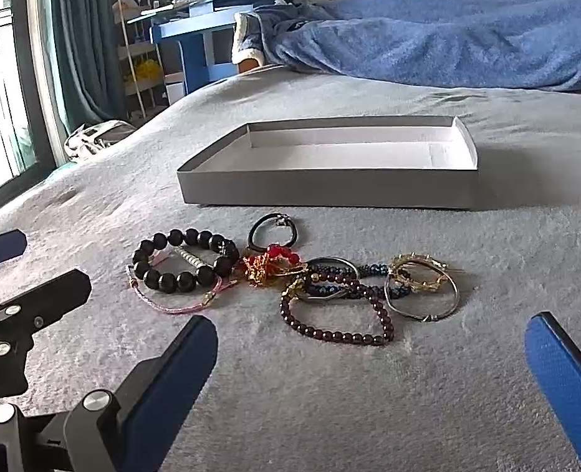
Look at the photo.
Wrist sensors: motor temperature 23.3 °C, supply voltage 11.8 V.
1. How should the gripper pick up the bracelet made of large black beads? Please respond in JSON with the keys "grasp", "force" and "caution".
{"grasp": "close the jaws on one side of the beaded loop", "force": "gentle", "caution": "lift slowly in case it is caught on the neighbouring pink cord"}
2. What is the distance between pixel (476, 331) and the empty grey box at pixel (329, 189), measured point to point?
Approximately 7.4 in.
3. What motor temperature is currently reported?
23.3 °C
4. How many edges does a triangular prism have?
A triangular prism has nine edges.
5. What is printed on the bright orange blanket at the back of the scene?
The blanket is blue, not orange.
6. How far is pixel (454, 427) from the blue blanket at pixel (472, 36)?
Just about 42.6 in.
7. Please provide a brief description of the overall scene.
Several bracelets, some of beads and others of metal or cord, lie together on a soft grey surface in front of a shallow open box. A rumpled blue blanket lies behind the box, and a window with a curtain is at the left. Parts of a gripper with blue pads are visible at the edges of the view.
8. Which is closer to where the photo was taken from, the blue blanket at pixel (472, 36) or pixel (459, 423)?
Pixel (459, 423) is nearer the lens.
9. Who's closer to the camera, pixel (490, 239) or the empty grey box at pixel (329, 189)?
pixel (490, 239)
